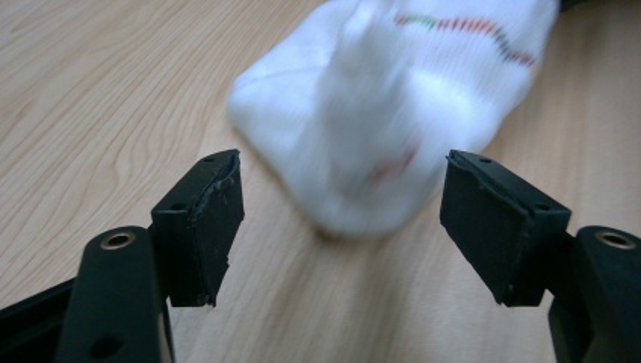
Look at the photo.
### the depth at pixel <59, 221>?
That's 14.2 cm.

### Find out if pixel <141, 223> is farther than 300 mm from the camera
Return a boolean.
false

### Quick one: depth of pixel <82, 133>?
I'd estimate 16.6 cm.

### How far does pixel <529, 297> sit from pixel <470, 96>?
Close to 7.2 cm.

